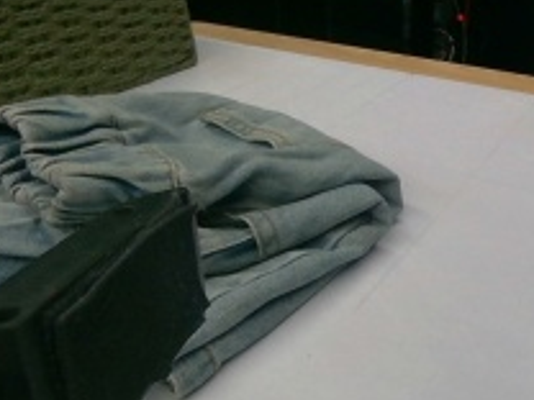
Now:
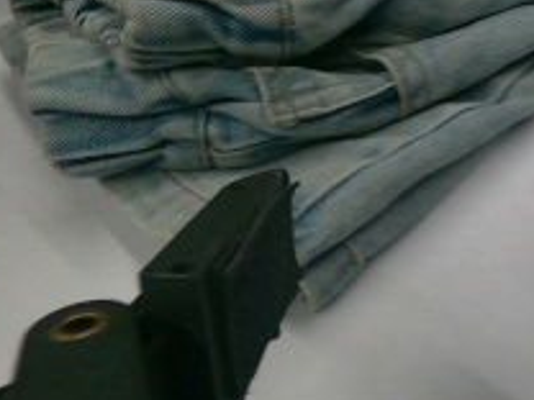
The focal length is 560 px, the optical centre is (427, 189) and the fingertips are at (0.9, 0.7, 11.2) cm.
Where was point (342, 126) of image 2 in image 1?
[213, 266]
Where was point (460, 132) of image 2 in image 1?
[299, 269]
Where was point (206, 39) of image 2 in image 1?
[115, 204]
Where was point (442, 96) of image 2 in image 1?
[290, 245]
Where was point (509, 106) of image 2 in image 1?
[338, 252]
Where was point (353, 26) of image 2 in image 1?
[225, 197]
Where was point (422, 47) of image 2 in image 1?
[275, 211]
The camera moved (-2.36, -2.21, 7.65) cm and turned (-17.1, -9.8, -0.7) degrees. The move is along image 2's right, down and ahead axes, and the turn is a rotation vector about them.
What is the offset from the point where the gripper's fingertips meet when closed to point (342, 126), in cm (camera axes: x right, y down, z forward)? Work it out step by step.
Same point in image 1: (213, 266)
Lens distortion: small
Corrected for the turn = (213, 266) rotated by (17.1, 9.8, 0.7) degrees = (317, 96)
Disparity in y = 96 - 126 = -30 px
Pixels from centre = 96 - 189 = -93 px
Depth = (focal length * move down - pixels from centre * move ahead) / disparity = (560 * (-2.21) - (-93) * 7.65) / (-30) = (-1237.6 - (-711.45)) / (-30) = -526.15 / (-30) = 17.5 cm
Right of the camera = (x - centre x) * depth / focal length = (342 - 427) * 17.5 / 560 = -2.7 cm
Down from the camera = (y - centre y) * depth / focal length = (126 - 189) * 17.5 / 560 = -2.0 cm
Offset = (right, down, depth) - fingertips = (-2.7, -2.0, 17.5) - (0.9, 0.7, 11.2) = (-3.6, -2.7, 6.3) cm
Between the fingers? no
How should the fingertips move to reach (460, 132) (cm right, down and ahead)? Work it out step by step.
Same point in image 1: (299, 269)
Lens distortion: small
Corrected for the turn = (299, 269) rotated by (17.1, 9.8, 0.7) degrees = (397, 99)
Disparity in x = 397 - 460 = -63 px
Pixels from centre = 397 - 427 = -30 px
Depth = (focal length * move right - pixels from centre * move ahead) / disparity = (560 * (-2.36) - (-30) * 7.65) / (-63) = (-1321.6 - (-229.5)) / (-63) = -1092.1 / (-63) = 17.3 cm
Right of the camera = (x - centre x) * depth / focal length = (460 - 427) * 17.3 / 560 = 1.0 cm
Down from the camera = (y - centre y) * depth / focal length = (132 - 189) * 17.3 / 560 = -1.8 cm
Offset = (right, down, depth) - fingertips = (1.0, -1.8, 17.3) - (0.9, 0.7, 11.2) = (0.1, -2.5, 6.1) cm
Between the fingers? no
